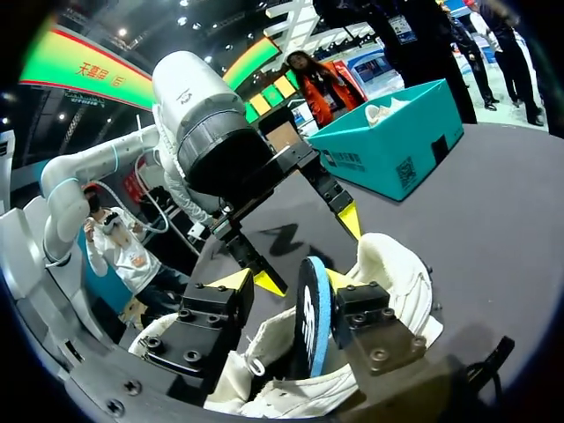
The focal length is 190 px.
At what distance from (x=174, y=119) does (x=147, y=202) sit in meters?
2.200

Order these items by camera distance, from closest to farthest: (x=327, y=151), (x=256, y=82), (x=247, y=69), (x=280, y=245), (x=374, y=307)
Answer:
(x=374, y=307) → (x=280, y=245) → (x=327, y=151) → (x=247, y=69) → (x=256, y=82)

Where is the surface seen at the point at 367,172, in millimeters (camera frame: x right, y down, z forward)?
(159, -61, 343)

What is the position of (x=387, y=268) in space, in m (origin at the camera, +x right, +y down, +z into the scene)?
(0.061, 0.039, 0.096)

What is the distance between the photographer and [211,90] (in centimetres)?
16.6

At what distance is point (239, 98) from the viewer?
19.0 cm

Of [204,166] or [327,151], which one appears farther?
[327,151]

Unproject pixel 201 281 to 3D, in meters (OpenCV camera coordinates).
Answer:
(-0.269, 0.249, 0.510)

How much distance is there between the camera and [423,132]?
25.3 cm

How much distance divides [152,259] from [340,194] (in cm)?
150.0

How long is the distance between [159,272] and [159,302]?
23.7 centimetres

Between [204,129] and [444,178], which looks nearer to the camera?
[204,129]

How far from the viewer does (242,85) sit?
5893mm

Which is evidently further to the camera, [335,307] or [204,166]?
[204,166]

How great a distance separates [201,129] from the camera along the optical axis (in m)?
0.112

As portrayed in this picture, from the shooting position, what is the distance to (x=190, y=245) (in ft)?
6.115

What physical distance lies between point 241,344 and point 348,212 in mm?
257

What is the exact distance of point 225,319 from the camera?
0.067m

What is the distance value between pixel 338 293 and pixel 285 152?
0.424 feet

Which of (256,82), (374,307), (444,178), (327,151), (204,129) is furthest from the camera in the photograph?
(256,82)

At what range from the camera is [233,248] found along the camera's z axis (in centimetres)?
18.3

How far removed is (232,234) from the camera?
0.605 ft

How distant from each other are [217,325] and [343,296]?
5.6 centimetres
